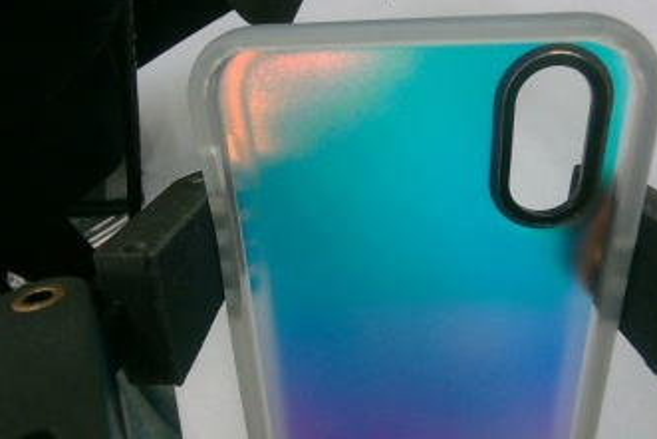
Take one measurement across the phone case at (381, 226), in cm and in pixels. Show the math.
Physical span: about 7.3 cm
Endpoints: (217, 226), (636, 226)
Apparent span = 636 - 217 = 419 px
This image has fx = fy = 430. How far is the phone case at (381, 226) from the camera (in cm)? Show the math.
Depth = focal length * physical span / apparent span = 430 * 7.3 / 419 = 7.5 cm
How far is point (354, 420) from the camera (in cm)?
9.4
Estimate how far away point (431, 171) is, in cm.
7.0
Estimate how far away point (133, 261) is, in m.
0.064
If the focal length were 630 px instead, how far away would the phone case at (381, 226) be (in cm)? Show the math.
Depth = focal length * physical span / apparent span = 630 * 7.3 / 419 = 11.0 cm
